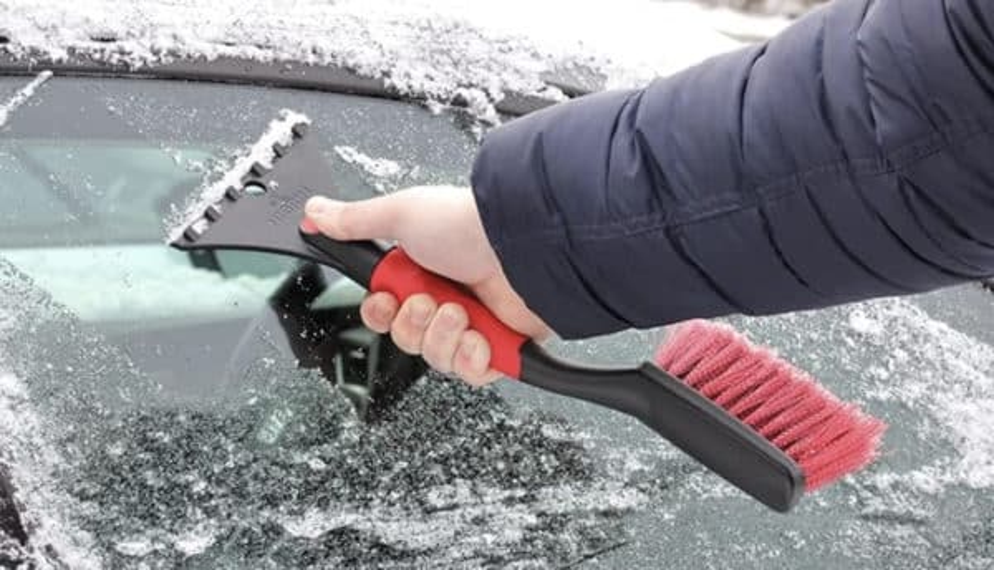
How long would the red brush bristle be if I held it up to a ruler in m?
0.14 m.
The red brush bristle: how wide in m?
0.04 m.
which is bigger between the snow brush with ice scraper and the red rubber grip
The snow brush with ice scraper.
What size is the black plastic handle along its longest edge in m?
0.33 m.
